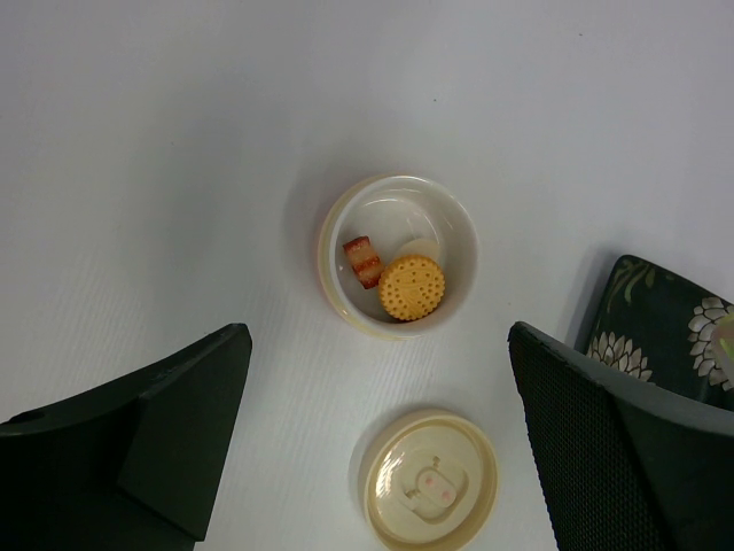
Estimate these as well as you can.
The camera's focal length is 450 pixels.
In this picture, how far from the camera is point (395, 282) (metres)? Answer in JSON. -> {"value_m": 0.305}
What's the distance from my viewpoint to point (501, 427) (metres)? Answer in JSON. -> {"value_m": 0.387}
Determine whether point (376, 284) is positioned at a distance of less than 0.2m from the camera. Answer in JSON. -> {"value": false}
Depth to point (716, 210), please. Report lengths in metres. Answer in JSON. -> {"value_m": 0.458}
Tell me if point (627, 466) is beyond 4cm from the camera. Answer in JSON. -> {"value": true}
